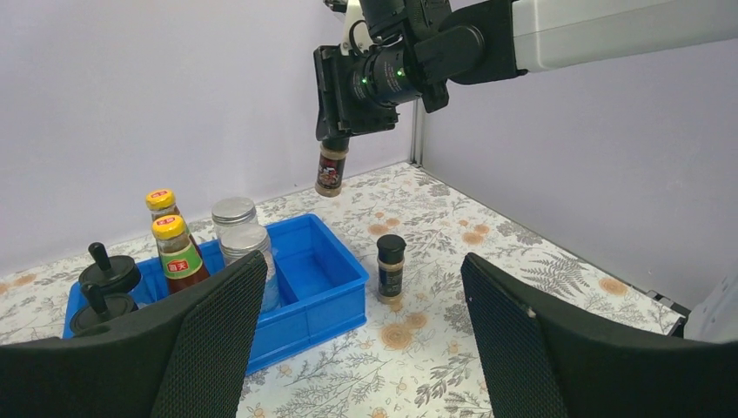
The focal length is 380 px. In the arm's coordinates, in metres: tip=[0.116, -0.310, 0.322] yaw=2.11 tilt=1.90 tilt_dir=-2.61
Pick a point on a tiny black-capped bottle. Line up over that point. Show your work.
Tiny black-capped bottle: pixel (332, 171)
Spot straight below the gripper: below the image
Error right in the image ~ -0.052 m
Error up in the image ~ 0.368 m
Image right, in the arm's axes = (cos(yaw), sin(yaw)) = (cos(2.11), sin(2.11)) = (-0.513, 0.858)
Image up, in the arm's axes = (-sin(yaw), cos(yaw)) = (-0.858, -0.513)
Move = error right * image right + error up * image up = -0.052 * (-0.513, 0.858) + 0.368 * (-0.858, -0.513) = (-0.289, -0.233) m
Target = tip + move = (0.116, -0.310) + (-0.289, -0.233) = (-0.173, -0.543) m
Length of the move = sqrt((-0.289)**2 + (-0.233)**2) = 0.371 m
Already lined up (within 0.02 m)? 0.371 >= 0.02, so no
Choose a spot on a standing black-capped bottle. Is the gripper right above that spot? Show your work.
Standing black-capped bottle: pixel (390, 266)
Spot straight below the gripper: below the image
Error right in the image ~ 0.031 m
Error up in the image ~ 0.297 m
Image right, in the arm's axes = (cos(yaw), sin(yaw)) = (cos(2.11), sin(2.11)) = (-0.513, 0.858)
Image up, in the arm's axes = (-sin(yaw), cos(yaw)) = (-0.858, -0.513)
Move = error right * image right + error up * image up = 0.031 * (-0.513, 0.858) + 0.297 * (-0.858, -0.513) = (-0.271, -0.126) m
Target = tip + move = (0.116, -0.310) + (-0.271, -0.126) = (-0.155, -0.436) m
Length of the move = sqrt((-0.271)**2 + (-0.126)**2) = 0.299 m
Lined up (within 0.02 m)? 0.299 >= 0.02, so no
